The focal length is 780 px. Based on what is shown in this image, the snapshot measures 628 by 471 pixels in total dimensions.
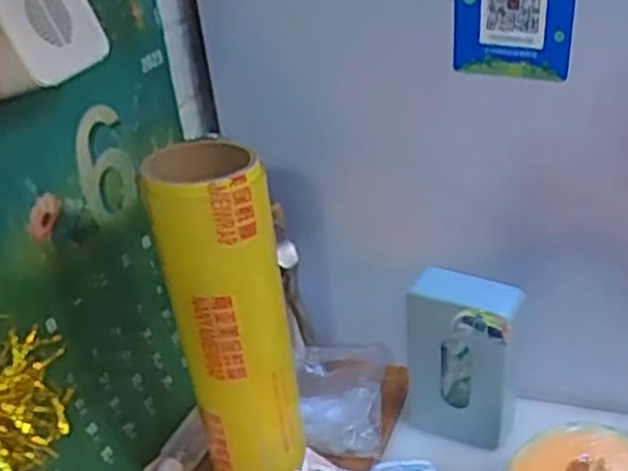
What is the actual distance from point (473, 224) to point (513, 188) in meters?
0.06

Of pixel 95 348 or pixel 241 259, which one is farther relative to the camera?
pixel 95 348

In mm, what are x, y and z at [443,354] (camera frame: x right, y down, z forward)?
(138, 126, 814)

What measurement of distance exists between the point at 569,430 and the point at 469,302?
6.49 inches

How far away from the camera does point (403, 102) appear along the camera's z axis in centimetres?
85.1

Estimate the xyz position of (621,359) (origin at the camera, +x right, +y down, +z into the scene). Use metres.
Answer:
(0.362, 0.143, 0.866)

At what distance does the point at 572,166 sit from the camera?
79.8cm

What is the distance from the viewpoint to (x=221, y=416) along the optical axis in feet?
2.34

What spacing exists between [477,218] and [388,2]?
23.9 cm

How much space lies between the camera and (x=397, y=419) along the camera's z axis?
89.1 centimetres

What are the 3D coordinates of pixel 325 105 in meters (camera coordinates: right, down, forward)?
(0.019, -0.137, 0.890)

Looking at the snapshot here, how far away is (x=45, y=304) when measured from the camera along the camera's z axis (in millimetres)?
704

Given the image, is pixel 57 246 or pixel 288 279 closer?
pixel 57 246

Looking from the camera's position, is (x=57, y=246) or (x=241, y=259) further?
(x=57, y=246)

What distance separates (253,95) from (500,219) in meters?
0.30

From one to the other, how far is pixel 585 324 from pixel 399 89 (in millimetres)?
339

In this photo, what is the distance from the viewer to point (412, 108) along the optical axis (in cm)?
84.8

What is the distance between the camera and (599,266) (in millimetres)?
850

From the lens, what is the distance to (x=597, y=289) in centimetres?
86.1

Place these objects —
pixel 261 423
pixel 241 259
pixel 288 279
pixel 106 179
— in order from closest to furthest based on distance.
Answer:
pixel 241 259
pixel 261 423
pixel 106 179
pixel 288 279

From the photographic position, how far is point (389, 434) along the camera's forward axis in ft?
2.92

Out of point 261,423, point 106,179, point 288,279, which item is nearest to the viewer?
point 261,423

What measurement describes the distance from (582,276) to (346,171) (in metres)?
0.29
